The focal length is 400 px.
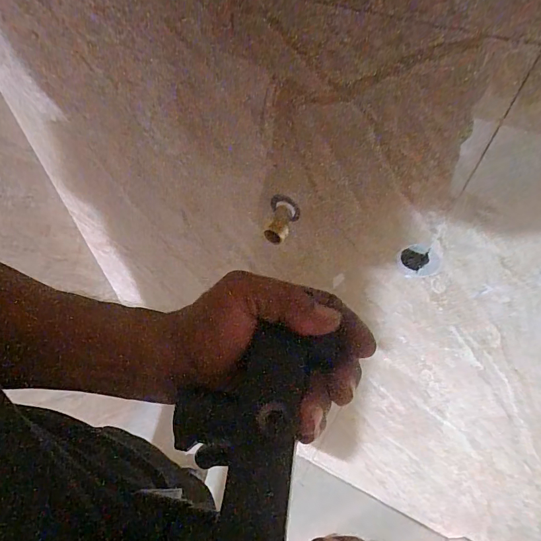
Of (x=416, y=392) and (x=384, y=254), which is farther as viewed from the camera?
(x=416, y=392)

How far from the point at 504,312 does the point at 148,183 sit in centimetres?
42.8

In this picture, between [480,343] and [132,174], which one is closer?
[480,343]

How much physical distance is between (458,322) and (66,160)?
1.789ft

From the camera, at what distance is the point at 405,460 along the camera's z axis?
813 mm

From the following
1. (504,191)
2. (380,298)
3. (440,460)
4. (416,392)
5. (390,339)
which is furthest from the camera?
(440,460)

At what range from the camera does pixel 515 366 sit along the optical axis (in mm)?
456

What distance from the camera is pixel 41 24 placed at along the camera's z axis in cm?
40.6

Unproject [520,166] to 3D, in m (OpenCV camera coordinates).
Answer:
(0.176, -0.072, 0.310)

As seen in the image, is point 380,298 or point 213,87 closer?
point 213,87

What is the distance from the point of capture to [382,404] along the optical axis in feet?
2.254

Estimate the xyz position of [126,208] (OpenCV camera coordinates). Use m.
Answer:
(-0.212, -0.089, 0.585)

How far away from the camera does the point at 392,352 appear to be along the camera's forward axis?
0.546m

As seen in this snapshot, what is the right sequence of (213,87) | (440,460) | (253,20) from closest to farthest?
(253,20), (213,87), (440,460)

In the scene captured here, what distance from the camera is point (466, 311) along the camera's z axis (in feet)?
1.408

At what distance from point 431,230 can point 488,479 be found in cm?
57.0

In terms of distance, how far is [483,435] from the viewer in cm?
59.6

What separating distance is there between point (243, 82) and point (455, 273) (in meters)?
0.259

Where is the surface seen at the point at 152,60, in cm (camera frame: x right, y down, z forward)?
(-10.5, -18.4, 36.9)

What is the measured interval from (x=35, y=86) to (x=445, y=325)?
55.0 cm

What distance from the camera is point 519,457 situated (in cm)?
59.6

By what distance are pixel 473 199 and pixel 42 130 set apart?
0.521m

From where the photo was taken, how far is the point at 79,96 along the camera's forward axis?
0.461m
